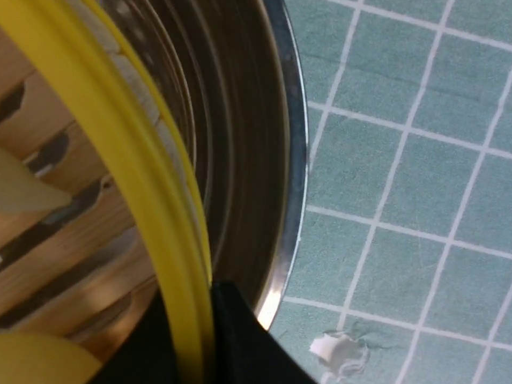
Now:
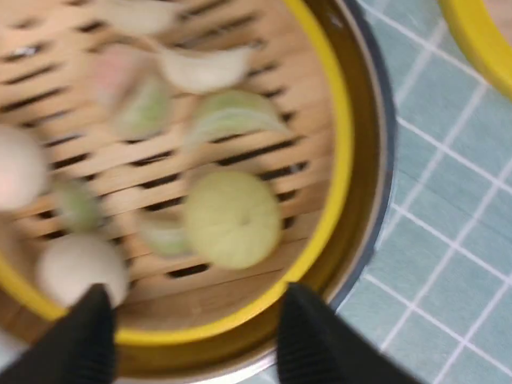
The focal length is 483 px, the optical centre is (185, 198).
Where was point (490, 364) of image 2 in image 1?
[485, 257]
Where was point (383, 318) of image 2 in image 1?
[343, 247]
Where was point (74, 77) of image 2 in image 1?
out of view
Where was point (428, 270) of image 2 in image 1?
[381, 171]
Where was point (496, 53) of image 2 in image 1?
out of view
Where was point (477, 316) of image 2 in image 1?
[455, 206]
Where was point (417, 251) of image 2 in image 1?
[361, 152]
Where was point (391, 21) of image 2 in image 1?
out of view
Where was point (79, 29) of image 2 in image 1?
out of view
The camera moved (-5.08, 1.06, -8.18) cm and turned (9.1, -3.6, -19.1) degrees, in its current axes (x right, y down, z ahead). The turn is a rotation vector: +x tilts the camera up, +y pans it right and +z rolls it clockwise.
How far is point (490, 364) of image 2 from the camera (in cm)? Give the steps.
Same point in image 1: (485, 257)
Lens distortion: small
Corrected for the turn = (485, 257) rotated by (-9.1, 3.6, 19.1) degrees = (492, 451)
Disparity in y = 451 - 364 = 87 px
Pixels from centre = 451 - 198 = 253 px
Depth = (focal length * move down - pixels from centre * move ahead) / disparity = (483 * 1.06 - 253 * (-8.18)) / 87 = (511.98 - (-2069.54)) / 87 = 2581.52 / 87 = 29.7 cm
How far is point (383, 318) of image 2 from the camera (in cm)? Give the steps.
Same point in image 1: (343, 247)
Lens distortion: small
Corrected for the turn = (343, 247) rotated by (-9.1, 3.6, 19.1) degrees = (344, 385)
Disparity in y = 385 - 318 = 67 px
Pixels from centre = 385 - 198 = 187 px
Depth = (focal length * move down - pixels from centre * move ahead) / disparity = (483 * 1.06 - 187 * (-8.18)) / 67 = (511.98 - (-1529.66)) / 67 = 2041.64 / 67 = 30.5 cm
